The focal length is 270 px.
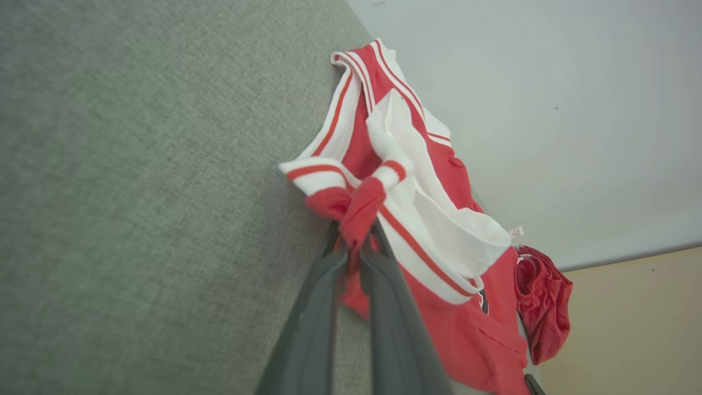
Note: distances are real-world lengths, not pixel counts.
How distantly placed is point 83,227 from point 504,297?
409 mm

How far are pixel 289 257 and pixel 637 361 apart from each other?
132.2 centimetres

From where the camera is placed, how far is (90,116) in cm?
7.3

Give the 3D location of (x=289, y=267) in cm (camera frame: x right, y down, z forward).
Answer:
(-2.7, 2.6, 11.2)

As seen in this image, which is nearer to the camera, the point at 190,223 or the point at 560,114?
the point at 190,223

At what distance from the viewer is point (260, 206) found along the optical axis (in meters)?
0.109

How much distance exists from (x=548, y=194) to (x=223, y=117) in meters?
0.864

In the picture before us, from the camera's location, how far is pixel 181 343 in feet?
0.255

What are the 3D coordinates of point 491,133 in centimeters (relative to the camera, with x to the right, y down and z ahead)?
(30.8, -16.5, 57.8)

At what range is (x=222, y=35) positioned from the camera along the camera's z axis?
4.59 inches

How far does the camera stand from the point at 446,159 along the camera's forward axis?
30.0 cm

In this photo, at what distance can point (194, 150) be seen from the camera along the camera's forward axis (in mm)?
94

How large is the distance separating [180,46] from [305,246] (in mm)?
96

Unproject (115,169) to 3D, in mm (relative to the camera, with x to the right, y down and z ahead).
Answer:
(-70, -11, 75)

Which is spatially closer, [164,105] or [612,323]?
[164,105]

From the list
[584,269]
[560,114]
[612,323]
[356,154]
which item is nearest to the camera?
[356,154]

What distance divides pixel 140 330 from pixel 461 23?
53.4 centimetres

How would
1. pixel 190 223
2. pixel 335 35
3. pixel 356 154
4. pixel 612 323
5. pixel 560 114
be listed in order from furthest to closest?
1. pixel 612 323
2. pixel 560 114
3. pixel 335 35
4. pixel 356 154
5. pixel 190 223

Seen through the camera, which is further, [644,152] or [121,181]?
[644,152]

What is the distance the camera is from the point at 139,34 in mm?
88

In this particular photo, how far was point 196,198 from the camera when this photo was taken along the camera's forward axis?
9.1 cm

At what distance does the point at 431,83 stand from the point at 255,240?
1.646ft

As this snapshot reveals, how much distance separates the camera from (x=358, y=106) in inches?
7.15
